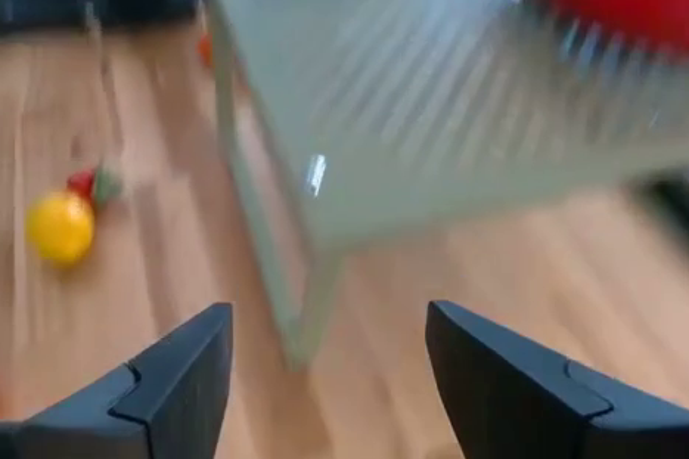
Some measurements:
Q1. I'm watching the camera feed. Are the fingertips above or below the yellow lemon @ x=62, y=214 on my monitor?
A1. below

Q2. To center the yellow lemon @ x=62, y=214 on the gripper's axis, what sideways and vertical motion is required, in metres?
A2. left by 0.164 m / down by 0.042 m

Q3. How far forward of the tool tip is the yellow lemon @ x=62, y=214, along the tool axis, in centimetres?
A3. roughly 20.4 cm

